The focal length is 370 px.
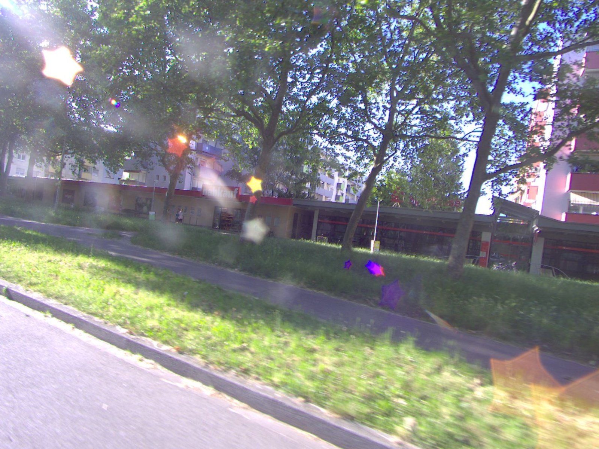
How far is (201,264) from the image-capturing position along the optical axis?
10593mm

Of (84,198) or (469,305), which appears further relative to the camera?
(84,198)

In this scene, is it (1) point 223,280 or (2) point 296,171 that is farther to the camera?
(2) point 296,171

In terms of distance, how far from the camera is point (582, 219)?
25680 millimetres

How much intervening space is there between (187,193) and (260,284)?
34.1 m

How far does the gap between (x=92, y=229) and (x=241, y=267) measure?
1189 cm

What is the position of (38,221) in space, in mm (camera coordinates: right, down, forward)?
(-13409, -155, 18958)

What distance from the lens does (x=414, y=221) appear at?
3046 centimetres

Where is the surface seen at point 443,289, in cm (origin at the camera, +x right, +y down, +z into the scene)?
(351, 152, 895)

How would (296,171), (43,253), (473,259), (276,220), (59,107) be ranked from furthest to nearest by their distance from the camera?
1. (296,171)
2. (276,220)
3. (473,259)
4. (59,107)
5. (43,253)

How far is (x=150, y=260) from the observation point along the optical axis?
10.0 meters

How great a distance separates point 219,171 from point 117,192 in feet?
44.7

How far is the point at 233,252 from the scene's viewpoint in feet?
40.1

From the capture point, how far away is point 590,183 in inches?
1009

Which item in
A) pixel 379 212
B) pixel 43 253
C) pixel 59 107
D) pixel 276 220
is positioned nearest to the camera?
pixel 43 253

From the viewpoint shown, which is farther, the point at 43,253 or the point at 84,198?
the point at 84,198

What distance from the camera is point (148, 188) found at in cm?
4317

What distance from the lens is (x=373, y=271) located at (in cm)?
1099

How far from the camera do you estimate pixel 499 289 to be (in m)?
9.25

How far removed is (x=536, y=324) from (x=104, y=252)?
401 inches

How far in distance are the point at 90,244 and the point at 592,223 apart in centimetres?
3010

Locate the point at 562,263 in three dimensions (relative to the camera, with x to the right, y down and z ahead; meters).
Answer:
(19.00, 2.70, 26.64)

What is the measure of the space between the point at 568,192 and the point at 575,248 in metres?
4.47
